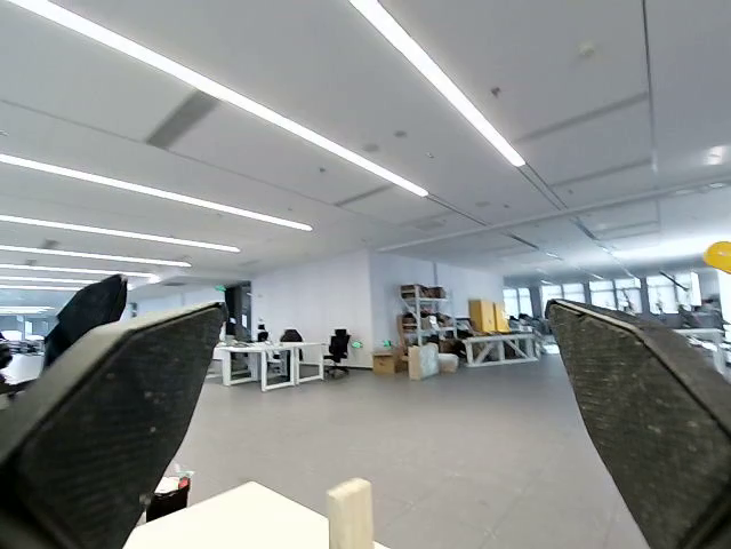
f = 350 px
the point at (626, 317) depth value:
2.8 inches
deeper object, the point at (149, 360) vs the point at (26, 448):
The point at (149, 360)
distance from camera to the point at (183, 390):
3.0 inches
